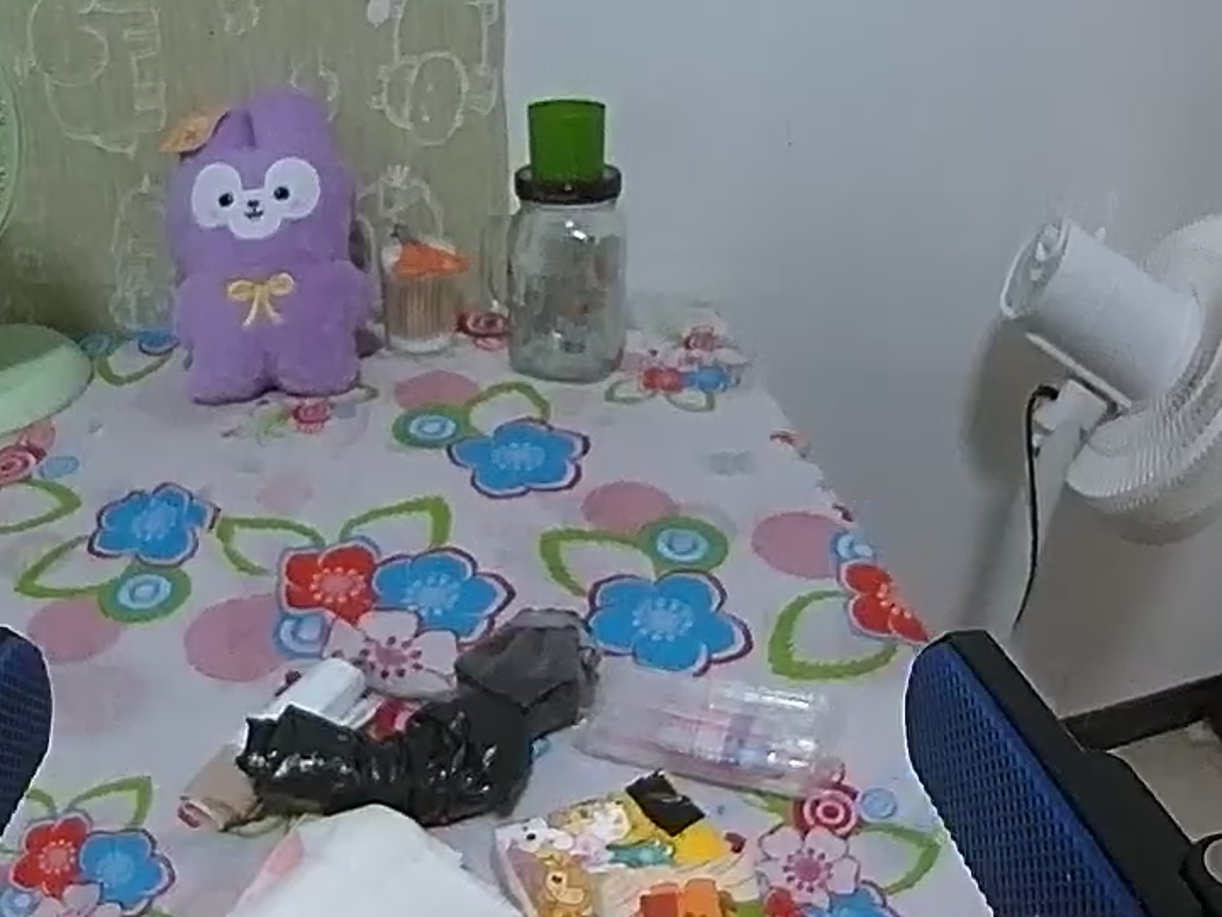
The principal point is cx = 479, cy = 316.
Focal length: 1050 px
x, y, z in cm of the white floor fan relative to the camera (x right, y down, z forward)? [57.0, 1.0, 68.7]
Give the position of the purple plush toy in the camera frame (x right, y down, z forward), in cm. [-13.7, -2.7, 70.0]
